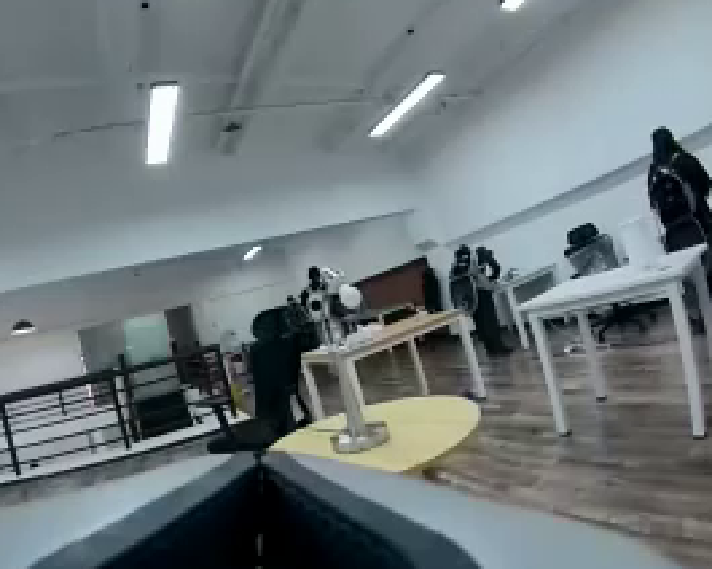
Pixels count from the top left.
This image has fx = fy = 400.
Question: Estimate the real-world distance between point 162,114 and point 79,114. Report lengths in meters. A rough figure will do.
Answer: 1.6 m.

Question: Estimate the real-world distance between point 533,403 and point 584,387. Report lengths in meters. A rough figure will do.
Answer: 0.4 m.

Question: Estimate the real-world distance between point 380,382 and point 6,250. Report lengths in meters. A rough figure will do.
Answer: 4.8 m.

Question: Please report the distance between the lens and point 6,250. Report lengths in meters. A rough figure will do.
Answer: 3.5 m.

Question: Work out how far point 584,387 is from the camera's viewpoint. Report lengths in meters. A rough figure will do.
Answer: 2.8 m.

